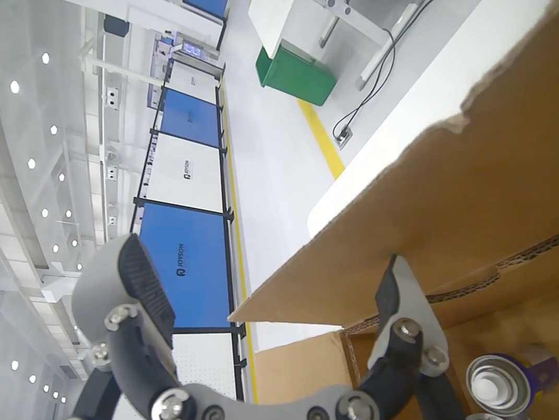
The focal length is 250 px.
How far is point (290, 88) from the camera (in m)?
1.577
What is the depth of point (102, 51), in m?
6.052
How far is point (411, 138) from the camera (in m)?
0.383
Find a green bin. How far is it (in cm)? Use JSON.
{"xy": [298, 73], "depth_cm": 151.4}
